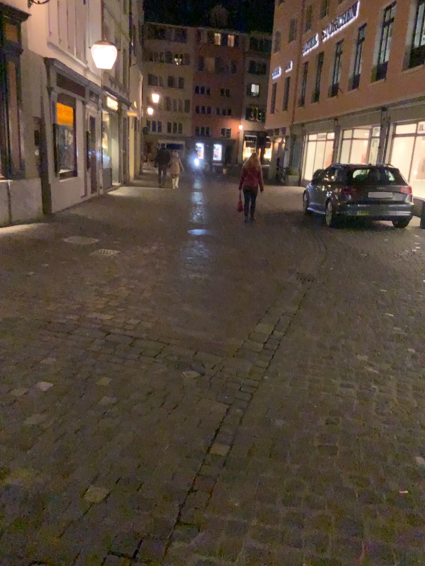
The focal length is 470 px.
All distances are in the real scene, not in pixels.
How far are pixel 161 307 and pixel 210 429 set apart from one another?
6.46ft

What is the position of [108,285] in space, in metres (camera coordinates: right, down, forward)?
(-1.07, 0.09, 4.89)

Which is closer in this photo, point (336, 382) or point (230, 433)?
point (230, 433)

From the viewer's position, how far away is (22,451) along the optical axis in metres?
2.18

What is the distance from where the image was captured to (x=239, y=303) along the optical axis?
15.2 ft

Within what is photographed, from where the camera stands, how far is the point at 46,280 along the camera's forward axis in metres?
4.92

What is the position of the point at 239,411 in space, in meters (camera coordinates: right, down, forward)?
(0.16, 0.77, 2.69)

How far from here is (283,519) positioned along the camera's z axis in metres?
1.87

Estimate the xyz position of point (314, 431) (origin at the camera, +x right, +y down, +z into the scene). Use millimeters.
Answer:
(542, 816, 2486)

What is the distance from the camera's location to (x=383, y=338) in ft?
12.7

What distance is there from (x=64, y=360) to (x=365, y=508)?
6.69ft

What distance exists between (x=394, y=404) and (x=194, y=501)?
4.60ft

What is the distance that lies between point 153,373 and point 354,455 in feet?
4.43

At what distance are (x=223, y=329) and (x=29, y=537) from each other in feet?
7.86

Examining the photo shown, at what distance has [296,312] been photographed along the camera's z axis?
14.7 ft

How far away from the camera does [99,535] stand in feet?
5.76

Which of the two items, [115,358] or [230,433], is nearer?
[230,433]

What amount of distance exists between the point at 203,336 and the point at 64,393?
1.32 metres

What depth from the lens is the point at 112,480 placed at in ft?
6.74

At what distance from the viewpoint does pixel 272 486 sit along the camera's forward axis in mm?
2061
